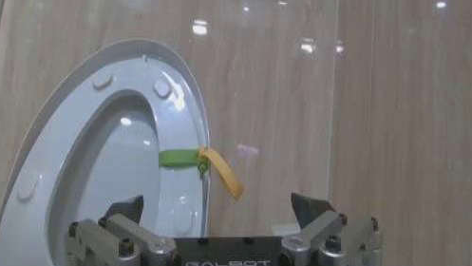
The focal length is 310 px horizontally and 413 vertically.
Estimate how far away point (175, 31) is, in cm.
97.7
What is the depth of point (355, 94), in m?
0.735
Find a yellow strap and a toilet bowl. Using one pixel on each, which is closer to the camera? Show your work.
Yellow strap: pixel (202, 150), depth ≈ 53.9 cm
Toilet bowl: pixel (129, 105), depth ≈ 62.9 cm
Compare the depths: 53.9 < 62.9
Answer: yellow strap
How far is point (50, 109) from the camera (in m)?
0.605
